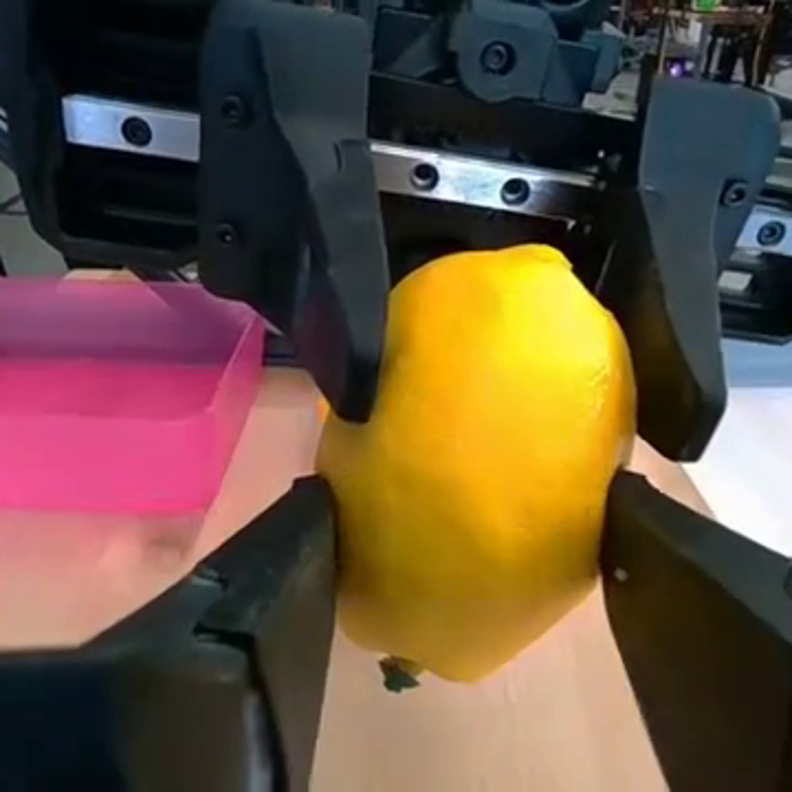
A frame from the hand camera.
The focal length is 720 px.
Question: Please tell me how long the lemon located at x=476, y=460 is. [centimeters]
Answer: 6.1 cm

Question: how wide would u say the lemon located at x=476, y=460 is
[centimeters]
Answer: 4.2 cm

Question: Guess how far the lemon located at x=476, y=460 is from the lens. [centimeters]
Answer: 9.2 cm

